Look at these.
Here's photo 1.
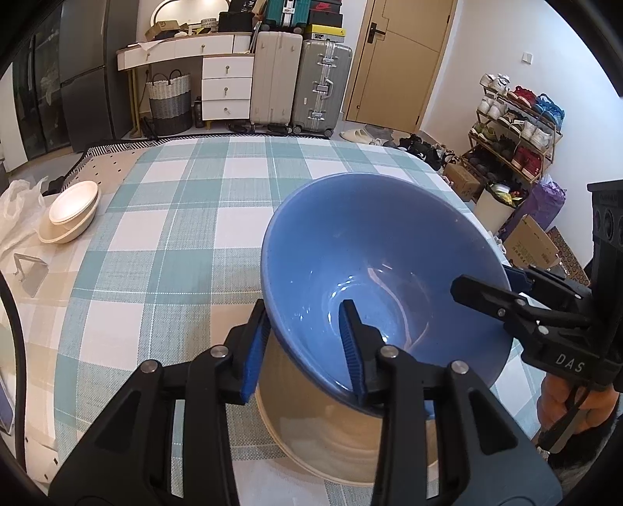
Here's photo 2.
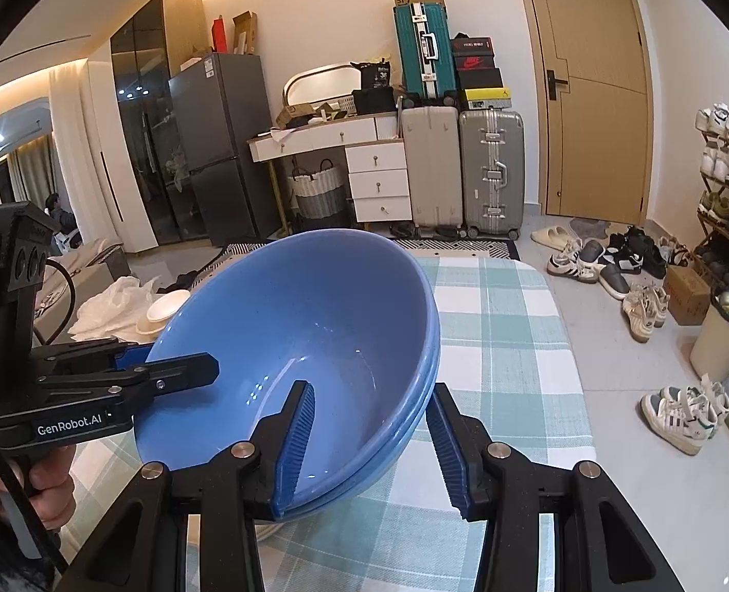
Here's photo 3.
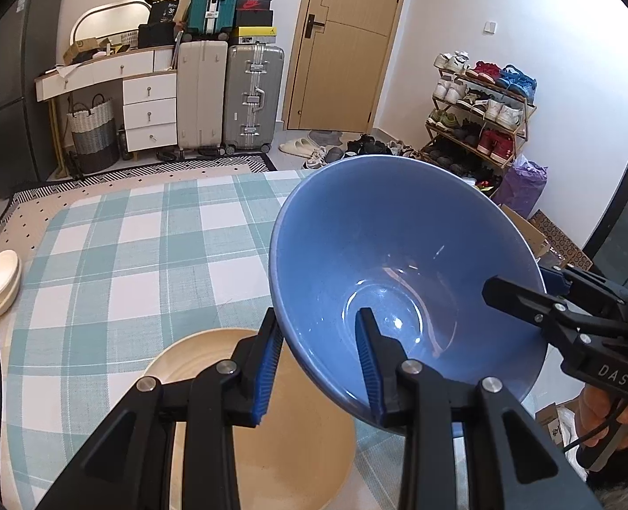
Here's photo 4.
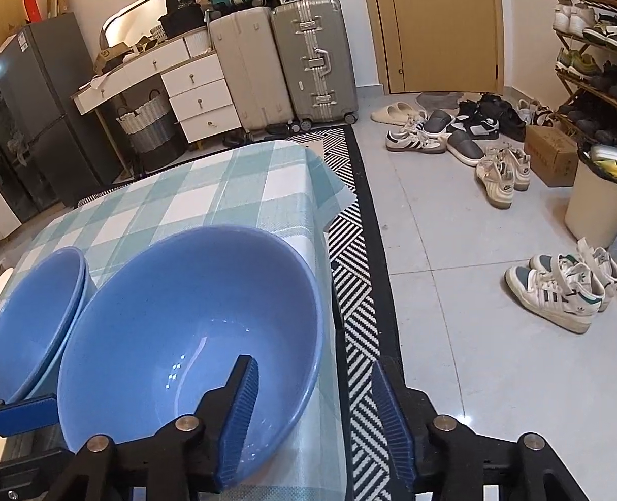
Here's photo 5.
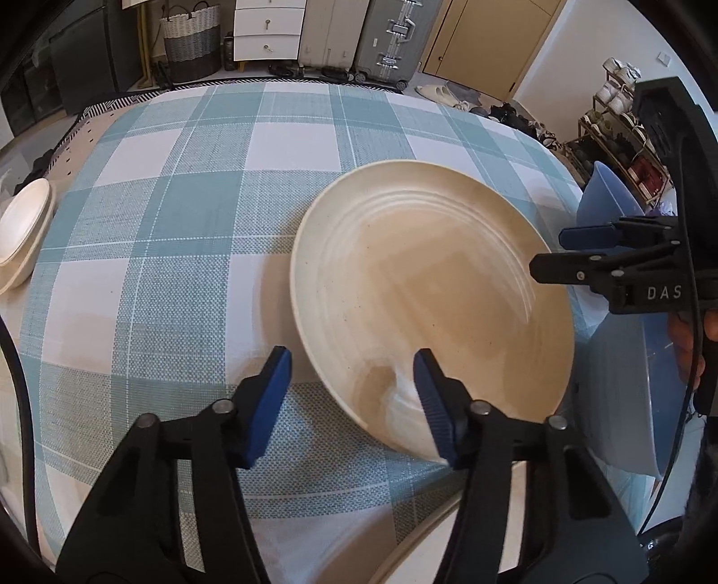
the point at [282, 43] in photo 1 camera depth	4 feet.
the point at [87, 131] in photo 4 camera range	6 feet.
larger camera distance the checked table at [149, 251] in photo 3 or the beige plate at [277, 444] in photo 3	The checked table.
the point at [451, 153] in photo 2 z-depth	6 feet.
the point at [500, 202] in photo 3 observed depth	5 feet.
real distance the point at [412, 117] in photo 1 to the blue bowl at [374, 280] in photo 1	10 feet.
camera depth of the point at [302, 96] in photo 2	7 feet.
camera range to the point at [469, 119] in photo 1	6 feet.
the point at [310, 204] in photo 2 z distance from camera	7 feet.
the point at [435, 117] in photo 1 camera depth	8 feet.
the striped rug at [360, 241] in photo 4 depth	3 feet.
